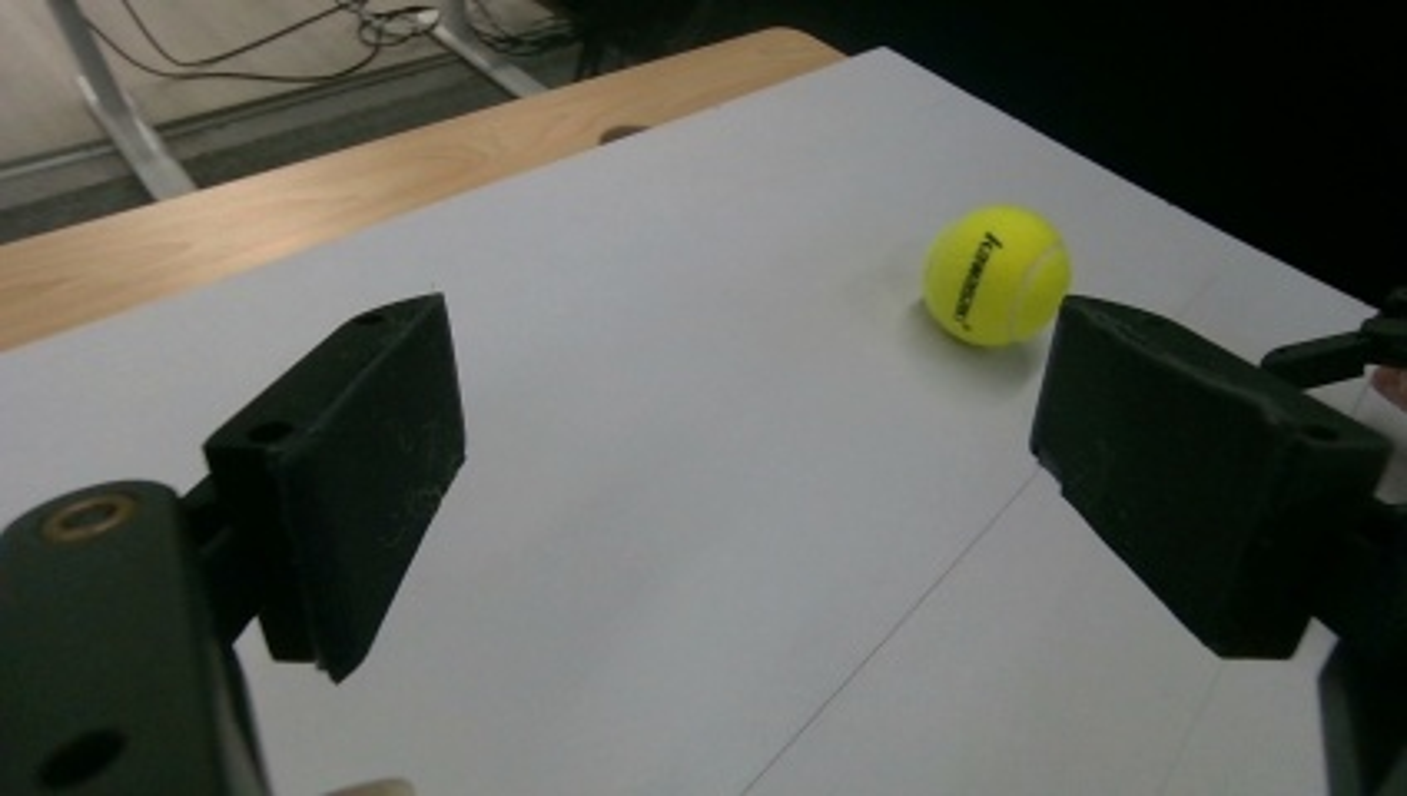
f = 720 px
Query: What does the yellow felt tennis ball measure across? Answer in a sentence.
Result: The physical width of the yellow felt tennis ball comes out to 6.2 cm.
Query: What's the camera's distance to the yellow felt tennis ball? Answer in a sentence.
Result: Looking through the camera, the yellow felt tennis ball is about 31.8 cm away.
